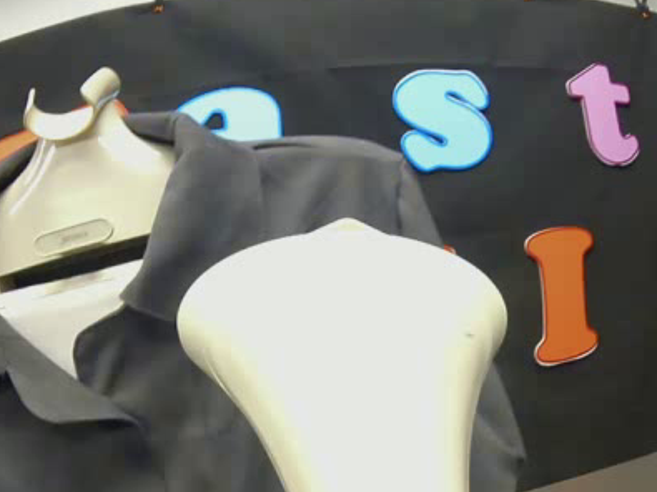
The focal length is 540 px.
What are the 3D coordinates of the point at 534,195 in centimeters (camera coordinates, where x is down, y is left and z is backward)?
(-14.1, -42.9, -111.0)

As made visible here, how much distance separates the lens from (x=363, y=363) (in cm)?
12.2

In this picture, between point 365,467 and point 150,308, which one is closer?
point 365,467

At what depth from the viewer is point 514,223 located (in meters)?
1.09

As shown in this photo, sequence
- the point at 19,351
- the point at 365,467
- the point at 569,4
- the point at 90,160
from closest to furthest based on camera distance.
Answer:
the point at 365,467 < the point at 19,351 < the point at 90,160 < the point at 569,4

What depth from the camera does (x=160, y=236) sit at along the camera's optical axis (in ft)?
0.93

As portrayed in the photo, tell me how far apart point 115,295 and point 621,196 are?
1194mm

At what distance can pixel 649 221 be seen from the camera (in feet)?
3.82

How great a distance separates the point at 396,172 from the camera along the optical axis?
0.36m

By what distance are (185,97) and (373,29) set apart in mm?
421

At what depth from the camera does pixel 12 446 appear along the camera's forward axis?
0.25m

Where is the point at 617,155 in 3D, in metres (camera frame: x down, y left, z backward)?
(-0.290, -0.672, -1.177)

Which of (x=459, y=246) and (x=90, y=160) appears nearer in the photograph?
(x=90, y=160)

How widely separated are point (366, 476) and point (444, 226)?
3.226 feet

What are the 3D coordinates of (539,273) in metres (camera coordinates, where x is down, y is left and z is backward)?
(0.052, -0.439, -1.085)

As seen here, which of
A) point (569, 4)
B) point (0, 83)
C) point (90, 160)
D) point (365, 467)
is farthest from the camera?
point (569, 4)

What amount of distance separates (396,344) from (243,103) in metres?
0.98

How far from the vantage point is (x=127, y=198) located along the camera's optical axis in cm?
31.4

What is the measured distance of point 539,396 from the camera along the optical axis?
3.428 ft

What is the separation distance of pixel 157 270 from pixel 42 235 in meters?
0.09

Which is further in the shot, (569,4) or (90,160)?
(569,4)

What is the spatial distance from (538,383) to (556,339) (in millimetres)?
115

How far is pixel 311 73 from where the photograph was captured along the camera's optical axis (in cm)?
105.7
